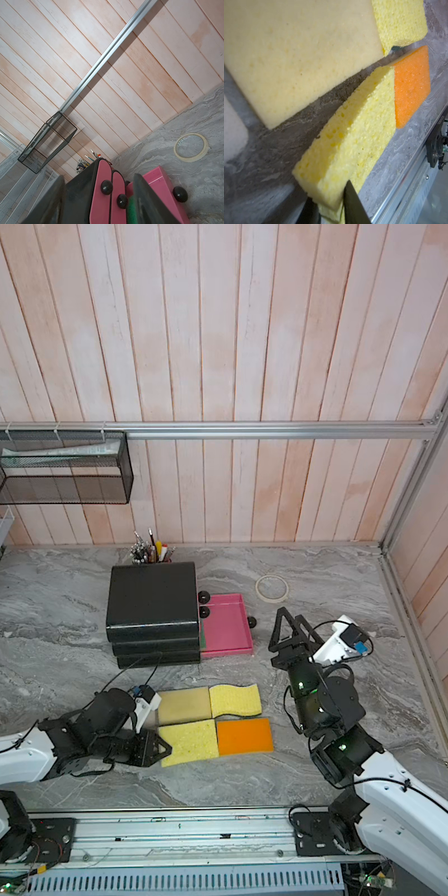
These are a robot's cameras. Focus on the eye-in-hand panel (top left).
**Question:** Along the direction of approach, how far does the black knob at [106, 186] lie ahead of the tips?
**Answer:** Estimated 13.4 cm.

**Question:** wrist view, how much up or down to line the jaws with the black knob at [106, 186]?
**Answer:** It's 20.5 cm down.

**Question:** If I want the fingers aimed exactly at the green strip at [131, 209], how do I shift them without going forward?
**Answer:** 8.2 cm right and 28.9 cm down to line up with the green strip at [131, 209].

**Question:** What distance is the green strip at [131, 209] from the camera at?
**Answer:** 34.1 cm, roughly.

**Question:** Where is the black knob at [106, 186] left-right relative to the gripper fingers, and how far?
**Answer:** Probably 1.3 cm right.

